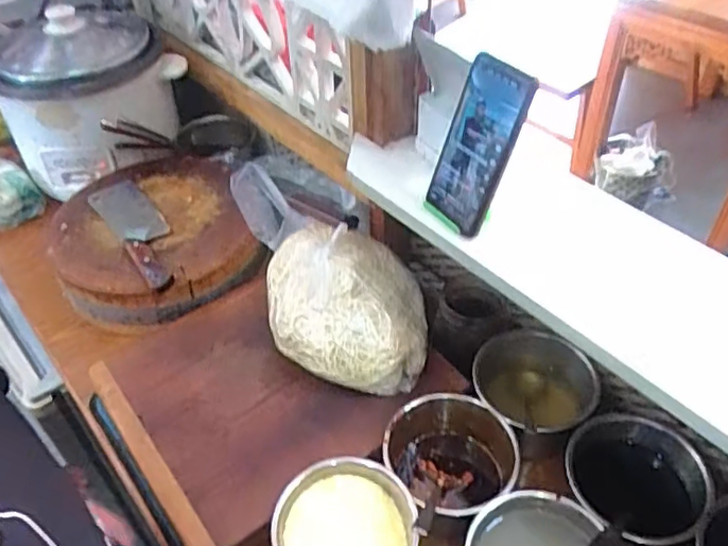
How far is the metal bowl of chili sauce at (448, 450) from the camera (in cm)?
68.4
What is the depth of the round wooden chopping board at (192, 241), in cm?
92.6
